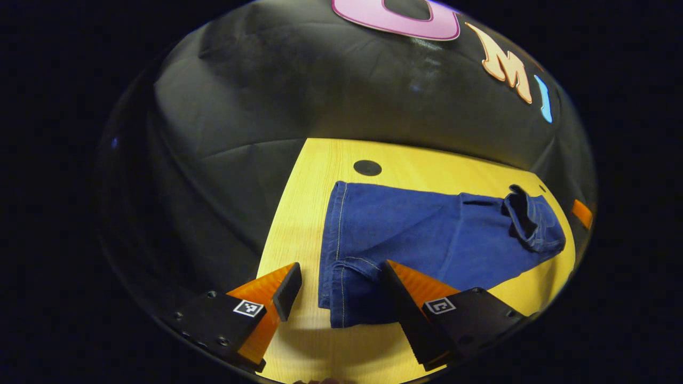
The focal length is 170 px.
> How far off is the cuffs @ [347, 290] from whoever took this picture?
about 5.3 inches
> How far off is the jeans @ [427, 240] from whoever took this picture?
about 7.1 inches
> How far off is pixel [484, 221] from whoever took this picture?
about 8.0 inches
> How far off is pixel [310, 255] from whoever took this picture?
about 7.0 inches
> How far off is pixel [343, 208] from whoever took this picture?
about 8.8 inches
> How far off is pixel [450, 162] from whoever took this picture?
about 14.8 inches
